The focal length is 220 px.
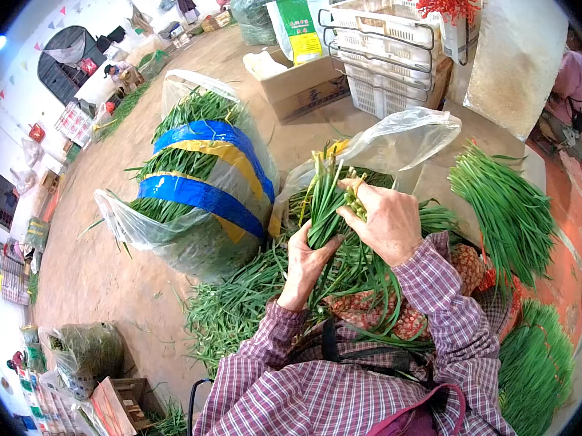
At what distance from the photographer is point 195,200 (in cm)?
47.8

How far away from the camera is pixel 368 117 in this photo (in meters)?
1.07

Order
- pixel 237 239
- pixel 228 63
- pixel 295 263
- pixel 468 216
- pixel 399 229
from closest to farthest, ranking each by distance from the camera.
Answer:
pixel 399 229 → pixel 295 263 → pixel 468 216 → pixel 237 239 → pixel 228 63

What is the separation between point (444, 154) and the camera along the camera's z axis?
462 millimetres

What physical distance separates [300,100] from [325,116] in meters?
0.16

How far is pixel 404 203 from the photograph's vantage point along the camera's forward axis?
240 millimetres

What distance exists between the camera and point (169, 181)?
0.49 m

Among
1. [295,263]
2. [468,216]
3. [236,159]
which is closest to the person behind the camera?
[295,263]

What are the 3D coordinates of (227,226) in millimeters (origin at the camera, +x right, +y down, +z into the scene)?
(-163, 21, 562)

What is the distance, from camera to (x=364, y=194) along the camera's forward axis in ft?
0.84

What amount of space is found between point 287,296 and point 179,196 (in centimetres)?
33.5

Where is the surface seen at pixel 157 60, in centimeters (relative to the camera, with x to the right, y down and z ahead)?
(-242.7, -288.1, 275.9)

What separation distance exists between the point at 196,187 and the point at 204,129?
155 millimetres

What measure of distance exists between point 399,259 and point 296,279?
0.16 meters

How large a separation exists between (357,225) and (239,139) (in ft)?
1.34

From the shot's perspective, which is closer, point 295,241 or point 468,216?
point 295,241

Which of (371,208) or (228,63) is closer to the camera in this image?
(371,208)

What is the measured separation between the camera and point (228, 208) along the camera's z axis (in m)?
0.56

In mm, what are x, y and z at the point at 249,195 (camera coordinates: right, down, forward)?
(-119, -64, 635)

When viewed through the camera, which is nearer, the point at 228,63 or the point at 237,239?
the point at 237,239

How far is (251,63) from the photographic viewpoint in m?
0.93

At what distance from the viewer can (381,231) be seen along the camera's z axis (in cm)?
24.0

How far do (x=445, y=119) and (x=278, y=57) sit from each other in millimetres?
1067
